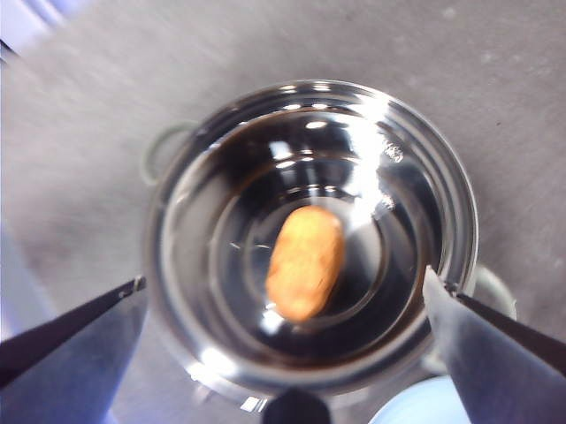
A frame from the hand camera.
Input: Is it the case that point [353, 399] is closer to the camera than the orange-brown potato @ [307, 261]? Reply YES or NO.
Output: YES
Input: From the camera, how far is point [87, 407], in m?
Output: 0.095 meters
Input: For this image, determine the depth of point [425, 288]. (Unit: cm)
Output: 13.3 centimeters
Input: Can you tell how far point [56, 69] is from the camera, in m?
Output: 0.567 meters
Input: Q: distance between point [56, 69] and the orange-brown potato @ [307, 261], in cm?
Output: 49.5 centimeters
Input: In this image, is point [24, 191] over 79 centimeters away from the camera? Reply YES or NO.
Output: NO
